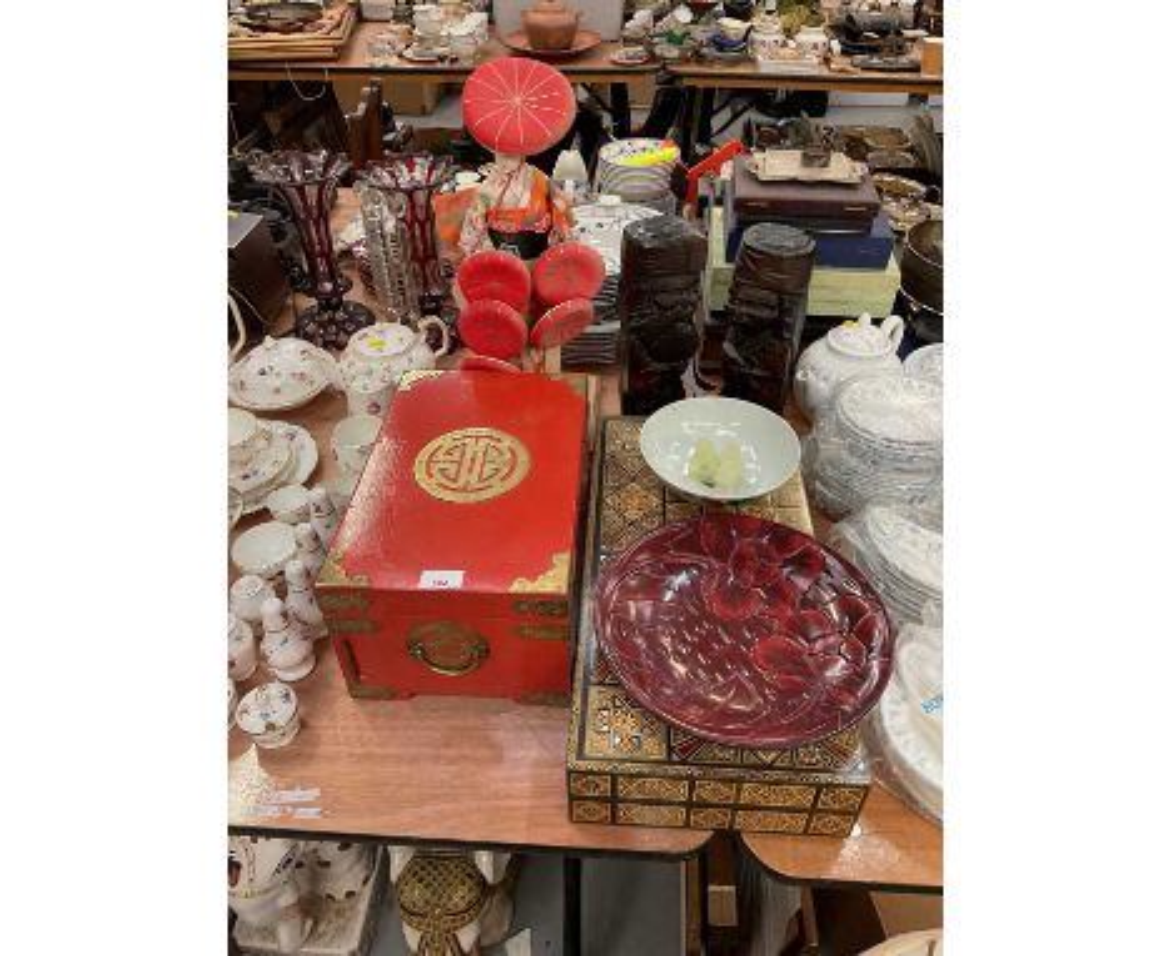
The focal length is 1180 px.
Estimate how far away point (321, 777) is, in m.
1.31
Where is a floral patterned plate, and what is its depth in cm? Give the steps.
Position in the image: (744, 631)
Edge pixels: (596, 589), (889, 671)
Size in pixels = sqrt((889 - 596)^2 + (671 - 589)^2) = 304 px
Real size: about 33.2 cm
Distance from the camera = focal length * real size / size in pixels = 1180 * 33.2 / 304 = 128.9 cm
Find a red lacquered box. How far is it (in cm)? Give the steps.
Position in the image: (464, 541)
Edge pixels: (421, 691), (509, 376)
Size in pixels = sqrt((509 - 421)^2 + (691 - 376)^2) = 327 px
Real size: about 37.0 cm
Distance from the camera = focal length * real size / size in pixels = 1180 * 37.0 / 327 = 133.5 cm
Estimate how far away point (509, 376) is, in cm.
152.0
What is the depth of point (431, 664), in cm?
134.7
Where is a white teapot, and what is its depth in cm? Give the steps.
Position in the image: (391, 354)
Edge pixels: (341, 371), (446, 331)
Size in pixels = sqrt((446 - 341)^2 + (371 - 331)^2) = 112 px
Real size: about 15.8 cm
Distance from the camera = focal length * real size / size in pixels = 1180 * 15.8 / 112 = 166.5 cm
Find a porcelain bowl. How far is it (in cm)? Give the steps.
Position in the image: (721, 429)
Edge pixels: (641, 436), (799, 454)
Size in pixels = sqrt((799 - 641)^2 + (454 - 436)^2) = 159 px
Real size: about 20.2 cm
Distance from the camera = focal length * real size / size in pixels = 1180 * 20.2 / 159 = 149.9 cm
